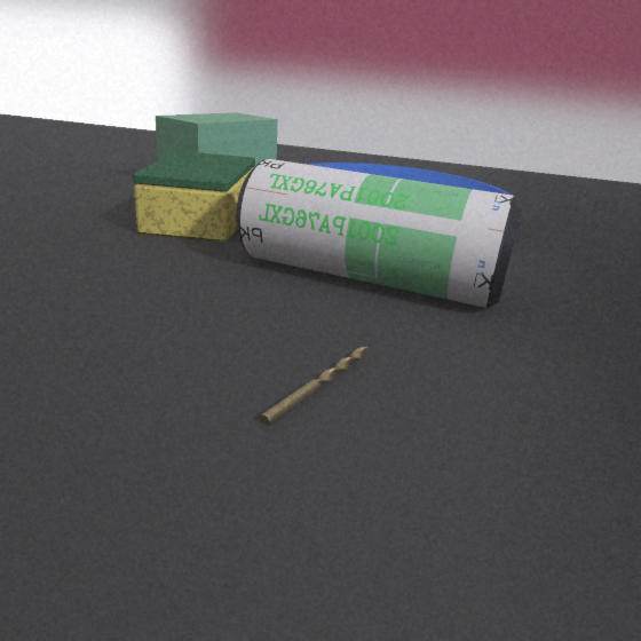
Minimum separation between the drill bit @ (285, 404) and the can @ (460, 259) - 55 millimetres
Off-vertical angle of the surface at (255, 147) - 0 degrees
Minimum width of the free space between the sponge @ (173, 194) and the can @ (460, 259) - 23 millimetres
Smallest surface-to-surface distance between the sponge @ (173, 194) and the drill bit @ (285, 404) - 142 millimetres
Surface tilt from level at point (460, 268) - 85 degrees
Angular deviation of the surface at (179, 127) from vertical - 1 degree
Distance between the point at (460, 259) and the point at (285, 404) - 110 millimetres
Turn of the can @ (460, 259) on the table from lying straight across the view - 22 degrees
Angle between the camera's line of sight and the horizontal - 26 degrees
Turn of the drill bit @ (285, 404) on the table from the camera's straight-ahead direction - 34 degrees
